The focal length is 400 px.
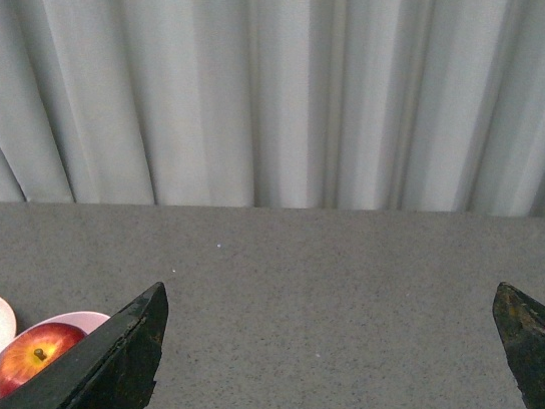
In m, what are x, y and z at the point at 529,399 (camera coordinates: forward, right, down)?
(0.084, 0.056, 0.043)

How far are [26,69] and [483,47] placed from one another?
668 mm

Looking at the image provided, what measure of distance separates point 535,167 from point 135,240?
670 millimetres

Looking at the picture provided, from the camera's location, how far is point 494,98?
0.615 meters

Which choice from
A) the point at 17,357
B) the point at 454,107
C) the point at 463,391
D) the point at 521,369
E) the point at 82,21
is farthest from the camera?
the point at 454,107

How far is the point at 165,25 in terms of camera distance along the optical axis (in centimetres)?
56.1

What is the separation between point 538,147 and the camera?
63.1 centimetres

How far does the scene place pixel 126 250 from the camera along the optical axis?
60.9cm

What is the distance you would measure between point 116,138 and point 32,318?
0.285 m

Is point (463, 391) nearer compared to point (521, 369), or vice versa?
point (521, 369)

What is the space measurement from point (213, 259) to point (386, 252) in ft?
0.841

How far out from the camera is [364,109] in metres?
0.630

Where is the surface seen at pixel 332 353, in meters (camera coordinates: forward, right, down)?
(0.438, 0.066, 0.164)

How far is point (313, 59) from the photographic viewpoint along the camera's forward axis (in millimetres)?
579

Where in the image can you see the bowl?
(79,320)

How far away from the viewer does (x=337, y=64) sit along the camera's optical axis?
0.612m

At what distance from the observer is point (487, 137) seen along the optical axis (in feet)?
2.196

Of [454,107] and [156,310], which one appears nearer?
[156,310]
